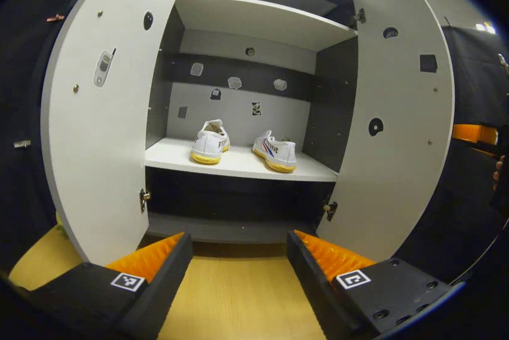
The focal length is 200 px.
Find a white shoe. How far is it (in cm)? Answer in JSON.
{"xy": [211, 143], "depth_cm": 42.0}
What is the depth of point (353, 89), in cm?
41.1
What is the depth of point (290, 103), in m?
0.665
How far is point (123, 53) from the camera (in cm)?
21.5
